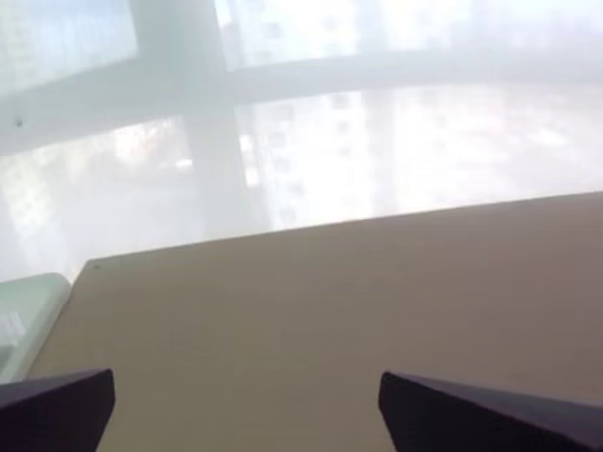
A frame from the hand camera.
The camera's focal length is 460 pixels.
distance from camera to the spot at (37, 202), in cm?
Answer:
74.2 cm
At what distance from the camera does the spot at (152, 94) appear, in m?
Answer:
0.695 m
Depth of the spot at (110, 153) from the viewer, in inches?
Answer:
28.6 in
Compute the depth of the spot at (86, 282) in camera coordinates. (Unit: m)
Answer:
0.516 m
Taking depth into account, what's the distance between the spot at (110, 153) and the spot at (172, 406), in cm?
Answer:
53.6 cm
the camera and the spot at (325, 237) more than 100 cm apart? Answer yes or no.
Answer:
no
